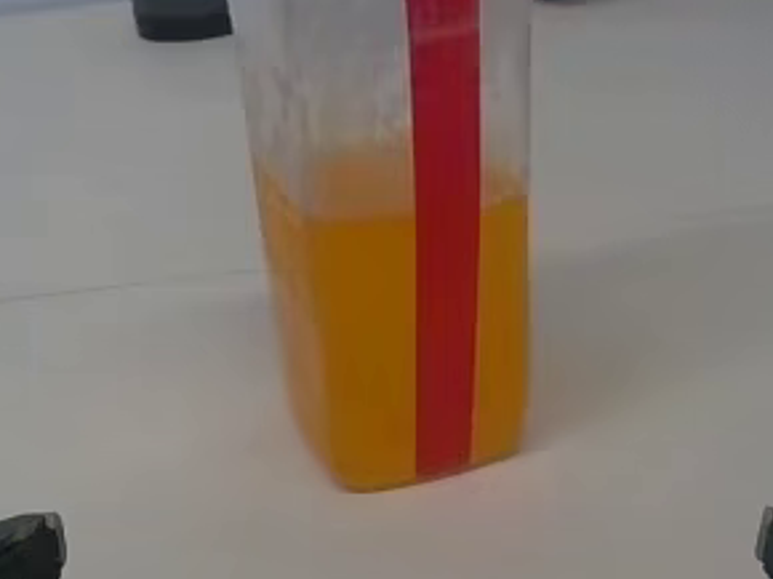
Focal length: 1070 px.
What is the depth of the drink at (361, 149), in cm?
18.7
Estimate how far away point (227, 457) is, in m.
0.240
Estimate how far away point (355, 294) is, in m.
0.188
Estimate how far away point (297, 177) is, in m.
0.177
